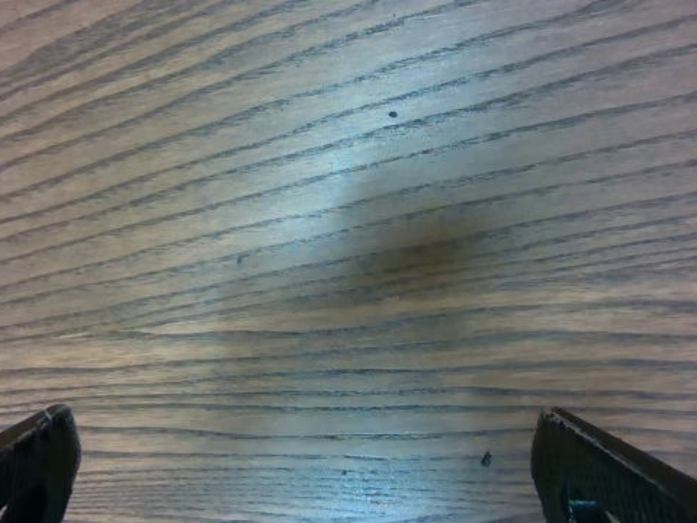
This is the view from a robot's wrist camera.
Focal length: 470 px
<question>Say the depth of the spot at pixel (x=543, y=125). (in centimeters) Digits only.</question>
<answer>13.9</answer>
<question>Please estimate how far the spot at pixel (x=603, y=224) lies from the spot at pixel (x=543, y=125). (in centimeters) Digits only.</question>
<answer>3.3</answer>
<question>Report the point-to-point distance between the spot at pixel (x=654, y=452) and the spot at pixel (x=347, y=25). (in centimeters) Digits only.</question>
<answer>15.6</answer>
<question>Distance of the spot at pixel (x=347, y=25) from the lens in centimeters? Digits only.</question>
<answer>14.0</answer>
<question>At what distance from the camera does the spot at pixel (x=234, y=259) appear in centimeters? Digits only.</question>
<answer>15.2</answer>
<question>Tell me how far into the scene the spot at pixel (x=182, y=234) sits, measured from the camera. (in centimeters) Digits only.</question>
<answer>15.2</answer>
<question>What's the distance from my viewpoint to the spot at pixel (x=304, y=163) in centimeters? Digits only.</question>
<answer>14.6</answer>
